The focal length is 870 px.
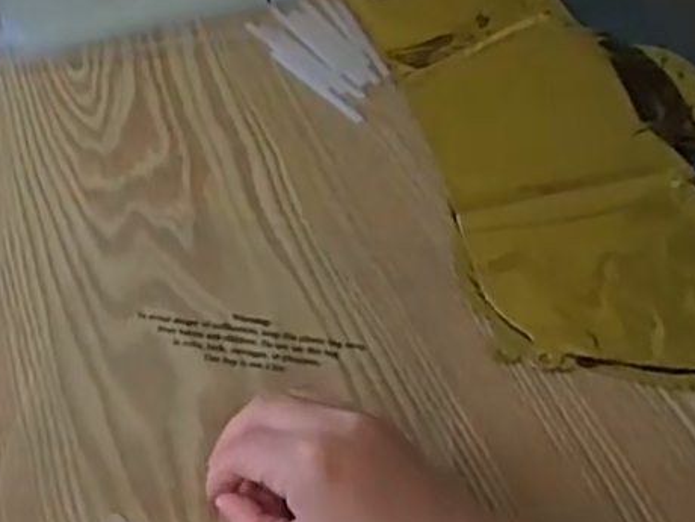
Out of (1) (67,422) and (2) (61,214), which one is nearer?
(1) (67,422)

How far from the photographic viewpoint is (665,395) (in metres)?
0.446

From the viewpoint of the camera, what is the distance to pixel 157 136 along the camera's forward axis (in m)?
0.506

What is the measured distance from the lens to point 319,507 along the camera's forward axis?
0.327 meters

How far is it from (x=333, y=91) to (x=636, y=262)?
20.0 centimetres

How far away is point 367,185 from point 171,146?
118 mm

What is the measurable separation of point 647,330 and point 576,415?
0.202ft

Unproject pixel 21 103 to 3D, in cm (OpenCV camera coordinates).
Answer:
(-20.1, -9.7, 51.0)

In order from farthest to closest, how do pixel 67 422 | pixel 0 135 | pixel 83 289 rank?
pixel 0 135, pixel 83 289, pixel 67 422

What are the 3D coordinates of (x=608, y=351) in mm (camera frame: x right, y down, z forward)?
(126, 42, 455)

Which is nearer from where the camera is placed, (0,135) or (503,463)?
(503,463)

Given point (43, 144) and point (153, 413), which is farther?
point (43, 144)

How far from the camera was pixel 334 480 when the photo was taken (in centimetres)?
32.6

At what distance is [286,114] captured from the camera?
1.725ft

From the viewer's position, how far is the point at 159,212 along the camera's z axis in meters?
0.474

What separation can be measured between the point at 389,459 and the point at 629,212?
229mm

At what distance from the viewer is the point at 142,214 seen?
18.60 inches

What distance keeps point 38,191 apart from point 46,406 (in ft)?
0.433

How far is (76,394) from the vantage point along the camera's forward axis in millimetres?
408

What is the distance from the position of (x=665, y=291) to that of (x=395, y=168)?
155 millimetres

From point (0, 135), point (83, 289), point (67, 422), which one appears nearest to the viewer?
point (67, 422)

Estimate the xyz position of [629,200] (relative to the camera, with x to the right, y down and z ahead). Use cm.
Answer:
(15.3, -3.6, 49.9)

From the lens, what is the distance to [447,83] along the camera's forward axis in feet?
1.811
